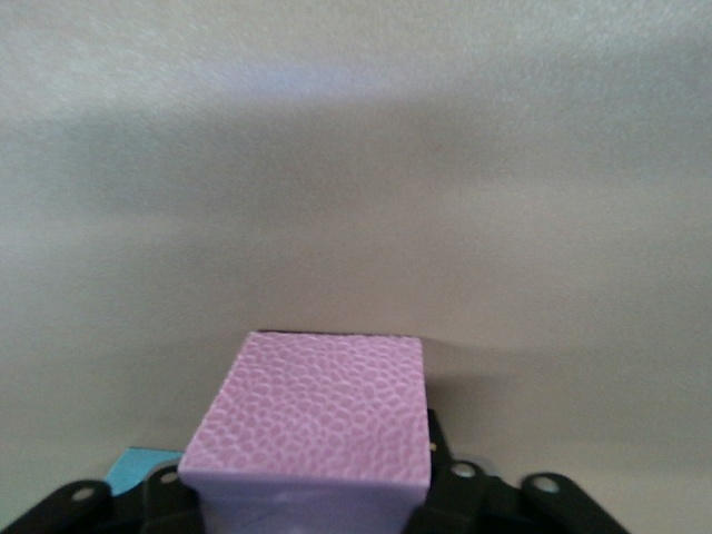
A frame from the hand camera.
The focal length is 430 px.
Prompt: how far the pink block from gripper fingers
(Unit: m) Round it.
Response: 0.06 metres

